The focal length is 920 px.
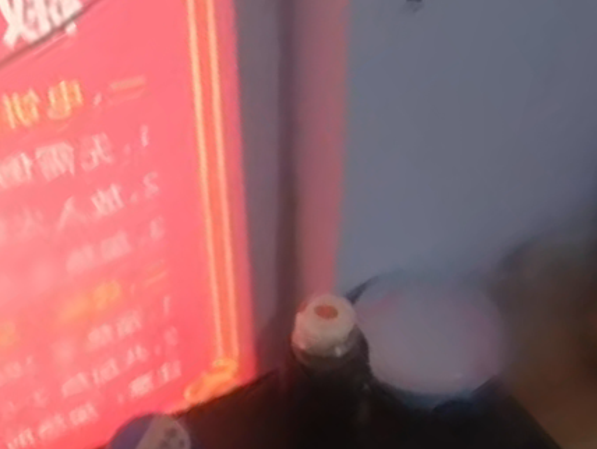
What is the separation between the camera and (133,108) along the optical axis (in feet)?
3.095

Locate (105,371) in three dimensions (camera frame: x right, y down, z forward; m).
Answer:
(-0.247, 0.188, 1.170)

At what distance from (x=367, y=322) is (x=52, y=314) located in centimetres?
36.8

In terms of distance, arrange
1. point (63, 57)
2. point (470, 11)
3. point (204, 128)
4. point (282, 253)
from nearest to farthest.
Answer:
1. point (63, 57)
2. point (204, 128)
3. point (282, 253)
4. point (470, 11)

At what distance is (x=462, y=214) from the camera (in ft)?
6.092

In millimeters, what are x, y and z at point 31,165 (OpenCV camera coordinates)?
(-266, -59, 921)

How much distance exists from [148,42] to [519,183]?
105.1 centimetres

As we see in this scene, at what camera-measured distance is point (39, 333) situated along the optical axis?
108.6cm

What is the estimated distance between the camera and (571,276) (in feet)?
4.227

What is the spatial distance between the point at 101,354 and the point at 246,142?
1.086ft

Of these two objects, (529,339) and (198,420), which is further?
(529,339)

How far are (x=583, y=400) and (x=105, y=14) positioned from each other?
83.1 centimetres

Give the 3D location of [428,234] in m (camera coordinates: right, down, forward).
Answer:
(0.270, 0.022, 1.902)

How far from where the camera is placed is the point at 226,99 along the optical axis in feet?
3.304

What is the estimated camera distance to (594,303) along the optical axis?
1.285 m

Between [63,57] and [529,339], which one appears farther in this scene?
[529,339]

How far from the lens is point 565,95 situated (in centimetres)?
164.1

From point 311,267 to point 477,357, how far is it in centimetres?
23.7

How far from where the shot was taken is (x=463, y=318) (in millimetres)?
1088

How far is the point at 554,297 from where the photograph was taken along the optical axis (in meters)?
1.291

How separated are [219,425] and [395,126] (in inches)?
40.11

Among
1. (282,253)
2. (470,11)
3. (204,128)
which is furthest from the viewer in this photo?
(470,11)

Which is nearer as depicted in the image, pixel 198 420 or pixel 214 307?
pixel 198 420
